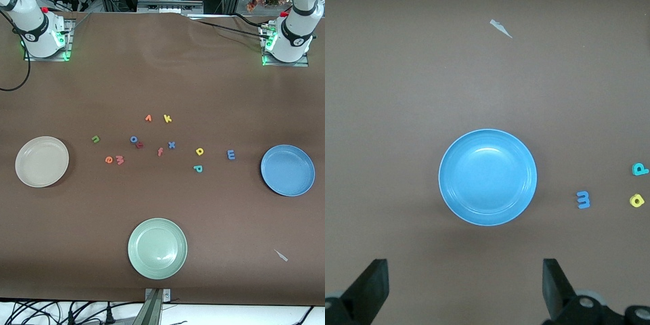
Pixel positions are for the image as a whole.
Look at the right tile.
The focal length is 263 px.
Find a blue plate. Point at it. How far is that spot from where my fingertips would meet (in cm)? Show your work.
Where the fingertips would meet: at (466, 264), depth ≈ 16.4 cm
Blue plate: at (488, 177), depth ≈ 55.1 cm
Ahead = object depth - fingertip depth = 55.1 - 16.4 = 38.7 cm
Right of the fingertips ≈ 2.2 cm
Down from the fingertips ≈ -3.7 cm
Straight-line distance = sqrt(ahead^2 + right^2 + down^2) = sqrt(38.7^2 + 2.2^2 + (-3.7)^2) = 38.9 cm
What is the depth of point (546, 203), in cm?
56.2
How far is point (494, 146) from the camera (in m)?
0.544
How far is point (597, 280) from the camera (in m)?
0.578
